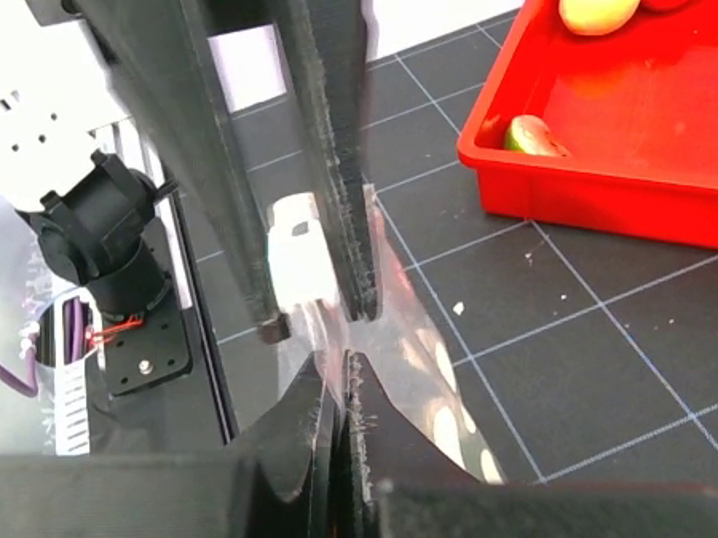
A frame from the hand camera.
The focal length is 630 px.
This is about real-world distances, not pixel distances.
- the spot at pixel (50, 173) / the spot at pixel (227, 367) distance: 19 centimeters.
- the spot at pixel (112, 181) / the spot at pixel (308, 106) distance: 40 centimeters.
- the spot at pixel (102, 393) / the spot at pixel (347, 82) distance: 47 centimeters.
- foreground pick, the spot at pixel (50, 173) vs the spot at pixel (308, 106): The spot at pixel (308, 106).
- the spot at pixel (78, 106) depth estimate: 44 centimeters.
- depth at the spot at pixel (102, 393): 50 centimeters.
